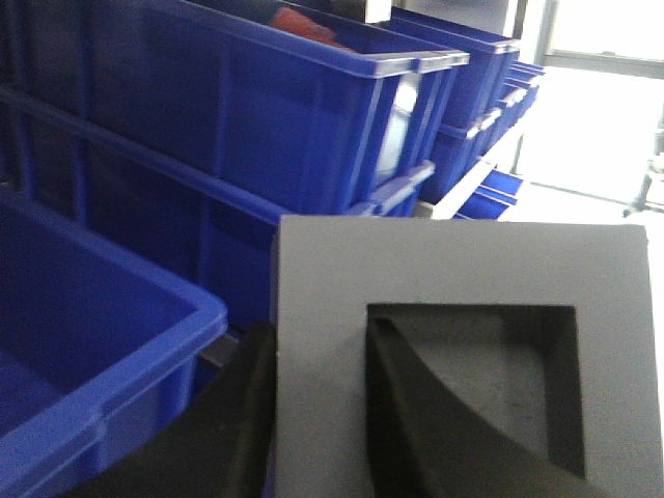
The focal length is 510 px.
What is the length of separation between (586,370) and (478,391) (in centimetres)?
2.5

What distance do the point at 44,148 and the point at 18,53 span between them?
0.393 feet

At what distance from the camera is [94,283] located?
1.330 feet

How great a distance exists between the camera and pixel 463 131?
0.83m

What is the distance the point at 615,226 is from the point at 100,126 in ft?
1.96

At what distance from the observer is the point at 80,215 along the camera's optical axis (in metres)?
0.69

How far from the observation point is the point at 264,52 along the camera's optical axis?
45.7 cm

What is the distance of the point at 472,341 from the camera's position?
0.412ft

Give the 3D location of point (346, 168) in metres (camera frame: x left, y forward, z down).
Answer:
(-0.026, 0.478, -0.054)

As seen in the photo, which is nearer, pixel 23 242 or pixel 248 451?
pixel 248 451

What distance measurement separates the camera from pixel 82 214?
2.257ft

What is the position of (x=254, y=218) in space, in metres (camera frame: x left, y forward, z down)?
(0.066, 0.532, -0.008)

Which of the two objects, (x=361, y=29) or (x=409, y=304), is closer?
(x=409, y=304)

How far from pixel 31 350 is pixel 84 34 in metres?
0.34

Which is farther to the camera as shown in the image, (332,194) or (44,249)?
(332,194)

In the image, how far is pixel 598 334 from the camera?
0.392 ft

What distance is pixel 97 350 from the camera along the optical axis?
0.43 metres

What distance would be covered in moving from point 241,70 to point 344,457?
16.68 inches

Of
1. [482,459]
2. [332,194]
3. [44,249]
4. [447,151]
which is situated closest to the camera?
[482,459]

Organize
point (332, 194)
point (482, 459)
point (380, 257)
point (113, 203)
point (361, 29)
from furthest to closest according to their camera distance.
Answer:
point (361, 29)
point (113, 203)
point (332, 194)
point (380, 257)
point (482, 459)

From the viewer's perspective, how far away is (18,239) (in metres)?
0.44

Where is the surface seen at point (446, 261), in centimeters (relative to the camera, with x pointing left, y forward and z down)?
(-3.0, 11.9, 0.8)

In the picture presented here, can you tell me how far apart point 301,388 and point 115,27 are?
52.9cm
